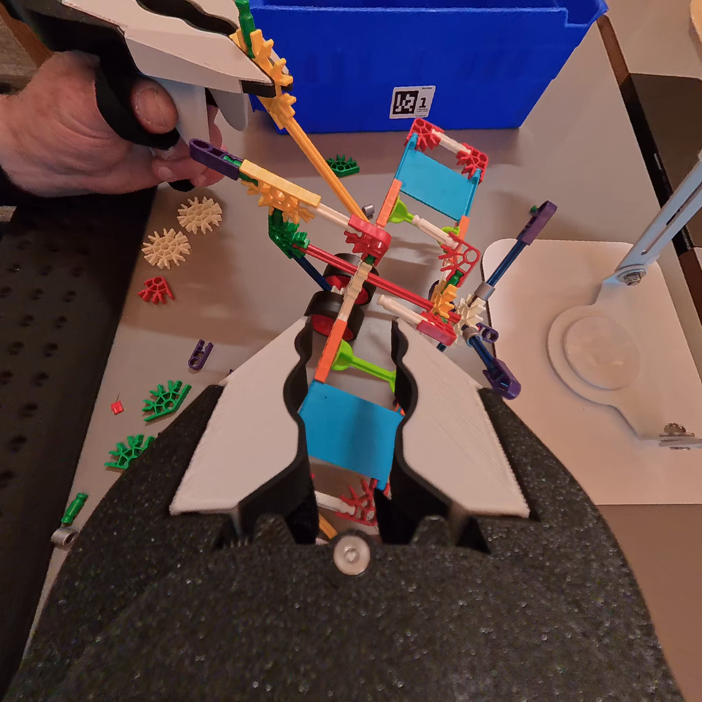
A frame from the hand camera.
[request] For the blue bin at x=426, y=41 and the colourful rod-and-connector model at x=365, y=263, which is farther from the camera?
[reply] I think the blue bin.
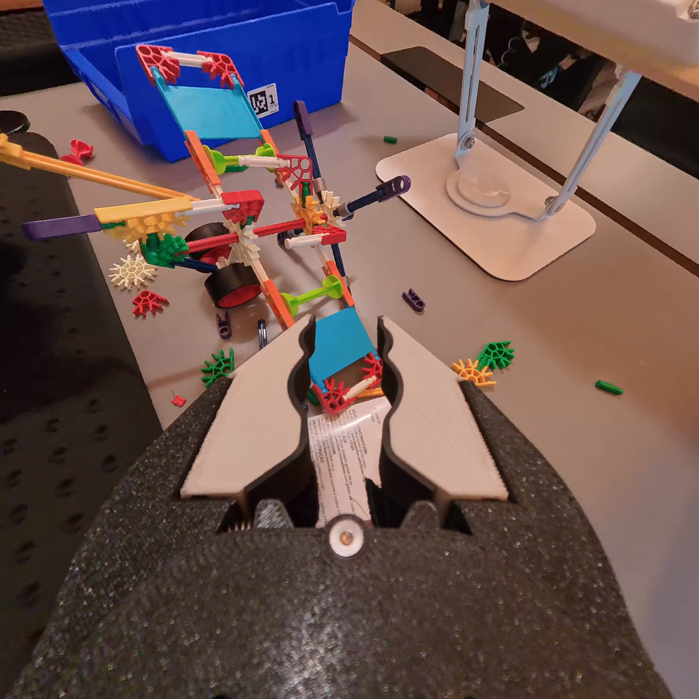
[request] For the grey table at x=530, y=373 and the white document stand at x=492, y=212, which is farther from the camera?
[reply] I think the white document stand.
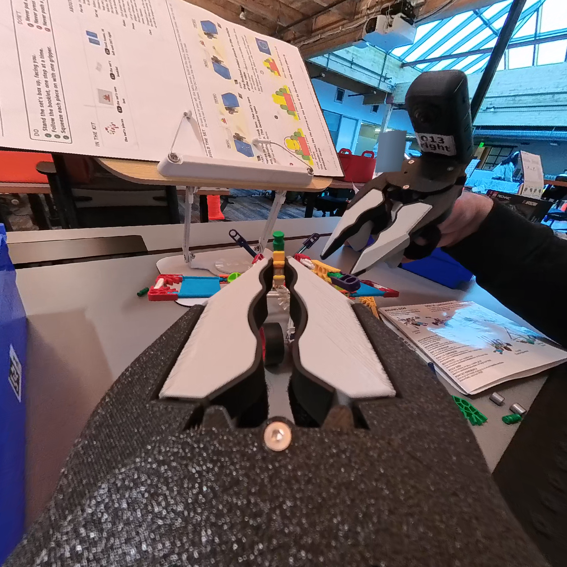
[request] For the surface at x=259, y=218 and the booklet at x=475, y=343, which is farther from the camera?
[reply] I think the surface at x=259, y=218.
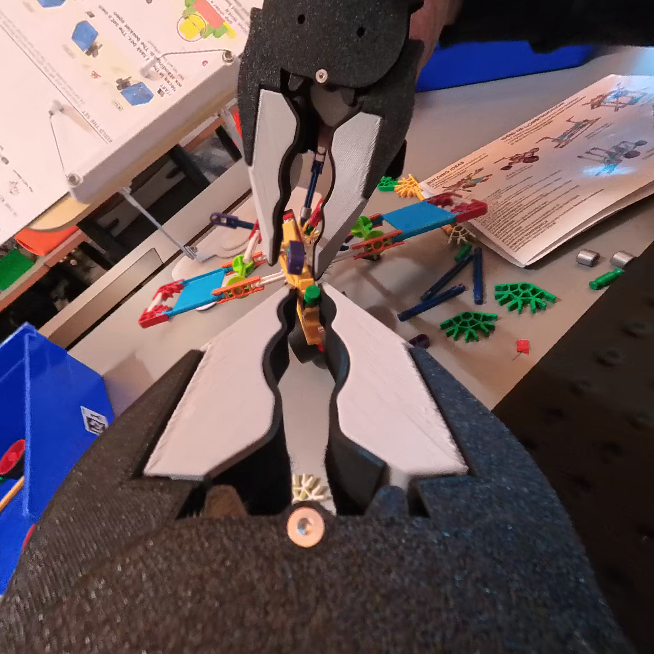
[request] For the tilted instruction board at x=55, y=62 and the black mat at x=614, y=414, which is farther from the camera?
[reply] I think the tilted instruction board.
